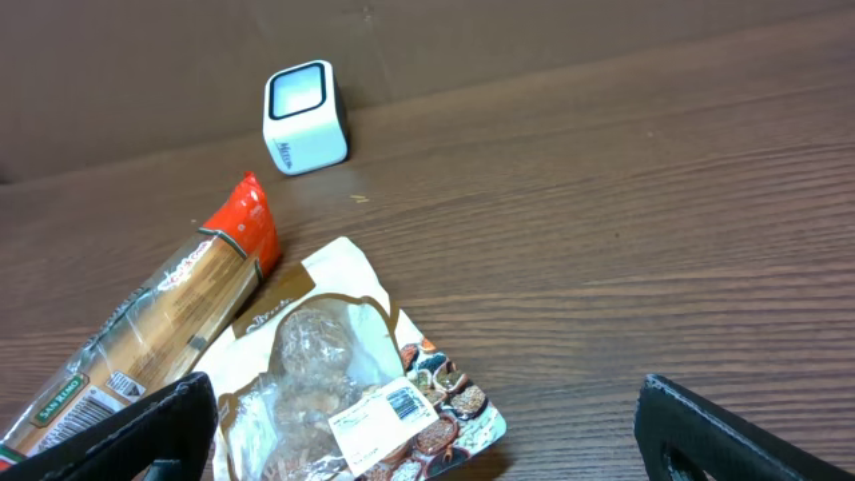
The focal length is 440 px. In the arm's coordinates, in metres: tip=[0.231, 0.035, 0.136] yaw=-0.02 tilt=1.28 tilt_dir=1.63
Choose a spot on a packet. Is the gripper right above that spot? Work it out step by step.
Packet: at (349, 402)
Where the gripper would land: below the picture
Offset right in the picture ≈ -0.073 m
Offset up in the picture ≈ 0.071 m
Picture right, in the arm's axes = (cos(yaw), sin(yaw)) = (cos(-0.02), sin(-0.02)) = (1.000, -0.020)
Picture up, in the arm's axes = (-sin(yaw), cos(yaw)) = (0.020, 1.000)
Move = offset right × picture right + offset up × picture up = -0.073 × (1.000, -0.020) + 0.071 × (0.020, 1.000) = (-0.072, 0.072) m
Target = tip + move = (0.231, 0.035) + (-0.072, 0.072) = (0.159, 0.107) m
Length of the move = √((-0.072)² + 0.072²) = 0.102 m
Lined up (within 0.02 m)? 0.102 ≥ 0.02, so no
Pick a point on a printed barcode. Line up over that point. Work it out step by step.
Printed barcode: at (90, 412)
Where the gripper would land: below the picture
Offset right in the picture ≈ -0.238 m
Offset up in the picture ≈ 0.076 m
Picture right, in the arm's axes = (cos(yaw), sin(yaw)) = (cos(-0.02), sin(-0.02)) = (1.000, -0.020)
Picture up, in the arm's axes = (-sin(yaw), cos(yaw)) = (0.020, 1.000)
Move = offset right × picture right + offset up × picture up = -0.238 × (1.000, -0.020) + 0.076 × (0.020, 1.000) = (-0.236, 0.081) m
Target = tip + move = (0.231, 0.035) + (-0.236, 0.081) = (-0.005, 0.116) m
Length of the move = √((-0.236)² + 0.081²) = 0.250 m
Lined up before moving (within 0.02 m)? 0.250 ≥ 0.02, so no
